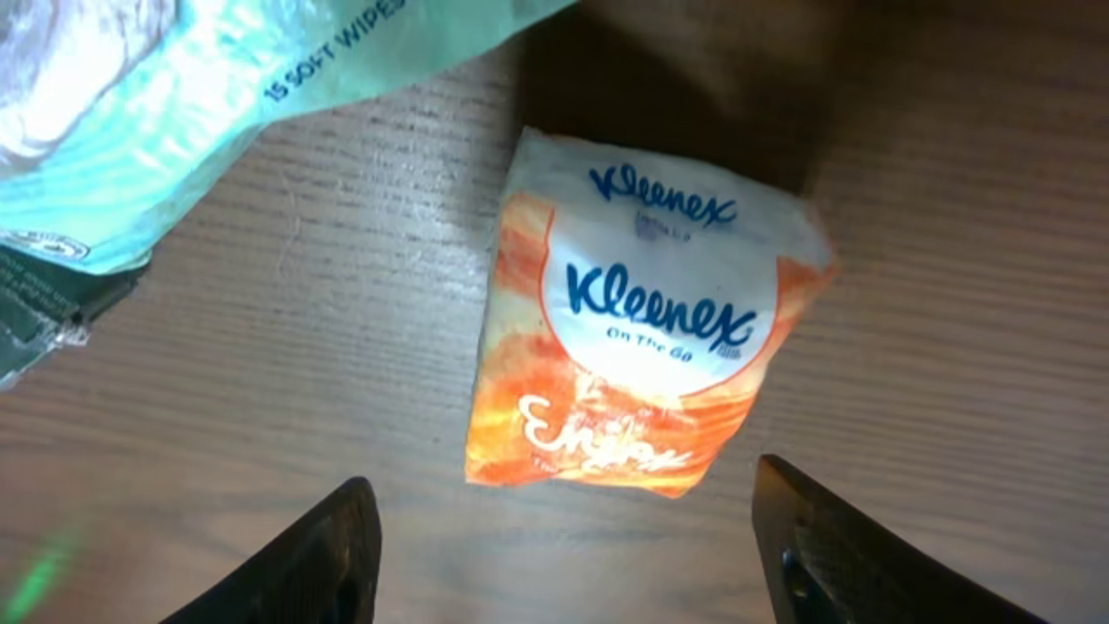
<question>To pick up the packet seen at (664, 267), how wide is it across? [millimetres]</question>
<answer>47 mm.</answer>
